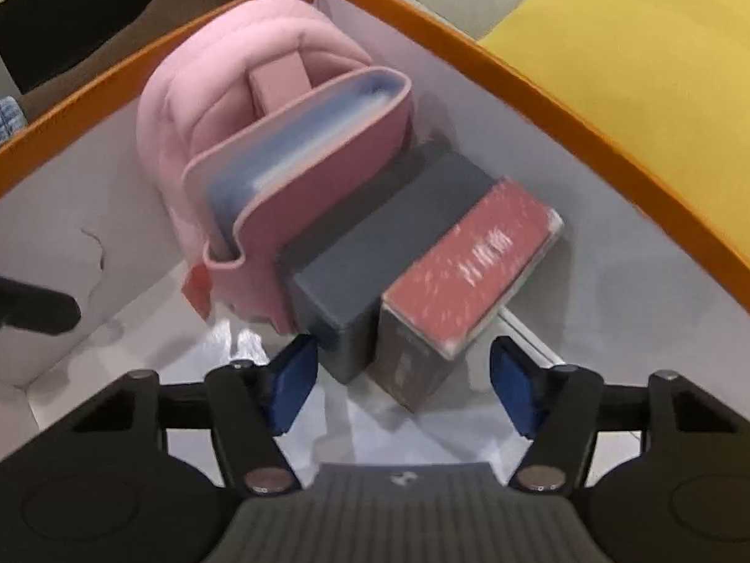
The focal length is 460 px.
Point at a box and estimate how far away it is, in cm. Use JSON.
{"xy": [453, 291], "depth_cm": 11.7}
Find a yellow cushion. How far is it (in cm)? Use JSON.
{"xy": [718, 28], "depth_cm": 18.5}
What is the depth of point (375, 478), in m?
0.054
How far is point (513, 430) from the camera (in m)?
0.180
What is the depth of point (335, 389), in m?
0.182
